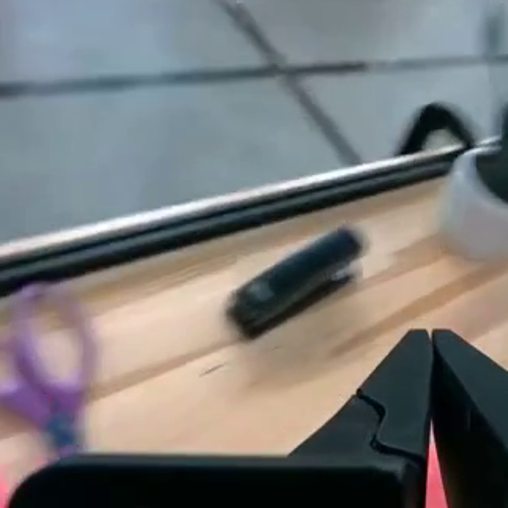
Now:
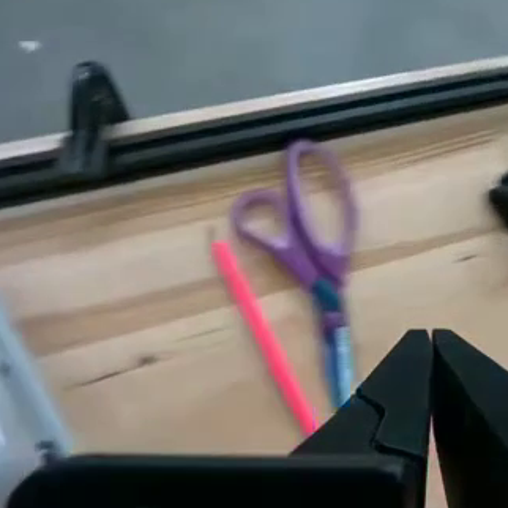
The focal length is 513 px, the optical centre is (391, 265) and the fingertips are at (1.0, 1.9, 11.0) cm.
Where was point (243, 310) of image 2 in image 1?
out of view
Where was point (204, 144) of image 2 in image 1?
out of view
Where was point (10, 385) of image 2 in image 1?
out of view
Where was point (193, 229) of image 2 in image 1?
out of view
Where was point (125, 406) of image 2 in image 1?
out of view
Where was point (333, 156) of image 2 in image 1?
[68, 296]
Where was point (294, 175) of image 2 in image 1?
[23, 319]
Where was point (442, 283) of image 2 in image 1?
[188, 396]
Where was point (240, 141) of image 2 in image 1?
out of view
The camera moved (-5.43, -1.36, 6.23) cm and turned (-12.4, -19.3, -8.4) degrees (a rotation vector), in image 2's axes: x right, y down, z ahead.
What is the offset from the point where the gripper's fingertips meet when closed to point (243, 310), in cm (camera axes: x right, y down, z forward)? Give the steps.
Match in image 1: out of view, so can't triangulate
Estimated depth ≈ 30.3 cm
Right of the camera = (x − centre x) × depth ÷ focal length = (243 − 391) × 30.3 ÷ 513 = -8.7 cm
Down from the camera = (y − centre y) × depth ÷ focal length = (310 − 265) × 30.3 ÷ 513 = 2.7 cm
Offset = (right, down, depth) − fingertips = (-8.7, 2.7, 30.3) − (1.0, 1.9, 11.0) = (-9.7, 0.8, 19.3) cm
Between the fingers? no
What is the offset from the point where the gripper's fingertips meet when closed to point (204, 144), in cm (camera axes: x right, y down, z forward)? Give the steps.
Match in image 1: out of view, so can't triangulate
Estimated depth ≈ 32.4 cm
Right of the camera = (x − centre x) × depth ÷ focal length = (204 − 391) × 32.4 ÷ 513 = -11.8 cm
Down from the camera = (y − centre y) × depth ÷ focal length = (144 − 265) × 32.4 ÷ 513 = -7.6 cm
Offset = (right, down, depth) − fingertips = (-11.8, -7.6, 32.4) − (1.0, 1.9, 11.0) = (-12.8, -9.5, 21.4) cm
Between the fingers? no
